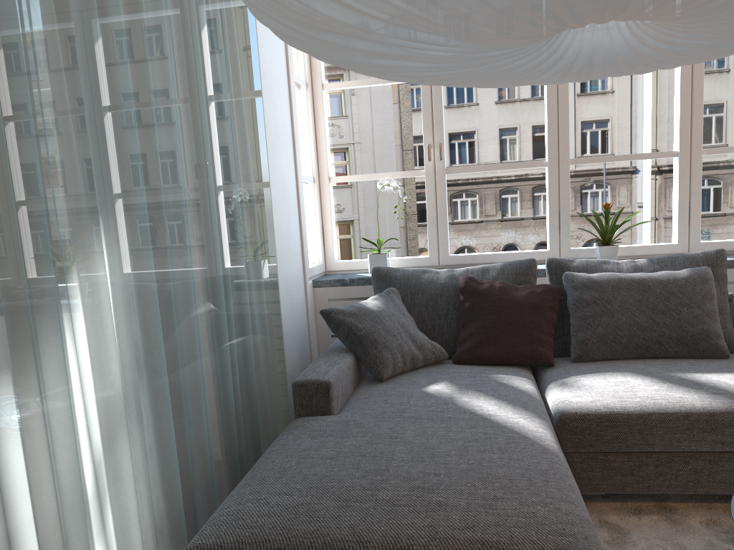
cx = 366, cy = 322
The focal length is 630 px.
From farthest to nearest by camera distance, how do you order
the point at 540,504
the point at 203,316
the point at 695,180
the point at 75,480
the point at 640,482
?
the point at 695,180
the point at 640,482
the point at 203,316
the point at 540,504
the point at 75,480

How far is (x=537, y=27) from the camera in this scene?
1.11 meters

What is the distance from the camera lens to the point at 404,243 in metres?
60.2

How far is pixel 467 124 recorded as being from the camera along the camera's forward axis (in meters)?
57.3

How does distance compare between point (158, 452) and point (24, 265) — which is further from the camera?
point (158, 452)

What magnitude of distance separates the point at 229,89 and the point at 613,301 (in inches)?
73.4

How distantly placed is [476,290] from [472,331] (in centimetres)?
21

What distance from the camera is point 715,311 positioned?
278cm

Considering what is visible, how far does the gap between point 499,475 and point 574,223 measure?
56.3 meters

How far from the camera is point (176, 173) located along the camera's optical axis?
6.41 feet

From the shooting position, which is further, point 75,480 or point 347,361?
point 347,361

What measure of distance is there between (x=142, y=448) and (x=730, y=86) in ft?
177

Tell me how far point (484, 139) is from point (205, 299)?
58.3 metres

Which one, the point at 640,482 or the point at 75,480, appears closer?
the point at 75,480

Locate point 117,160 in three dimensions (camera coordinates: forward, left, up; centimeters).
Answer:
(163, 64, 42)

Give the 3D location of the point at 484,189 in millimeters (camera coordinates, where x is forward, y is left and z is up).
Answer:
(57657, -10660, 12128)

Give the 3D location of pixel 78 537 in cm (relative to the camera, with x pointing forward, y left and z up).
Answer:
(141, 64, -48)

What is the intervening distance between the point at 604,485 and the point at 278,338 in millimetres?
1498

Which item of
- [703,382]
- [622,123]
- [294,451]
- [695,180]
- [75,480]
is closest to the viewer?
[75,480]

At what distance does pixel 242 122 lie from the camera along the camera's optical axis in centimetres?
254

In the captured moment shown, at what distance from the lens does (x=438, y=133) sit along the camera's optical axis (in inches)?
142

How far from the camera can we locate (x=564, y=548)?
136 cm

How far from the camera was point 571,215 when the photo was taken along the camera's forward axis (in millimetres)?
54528
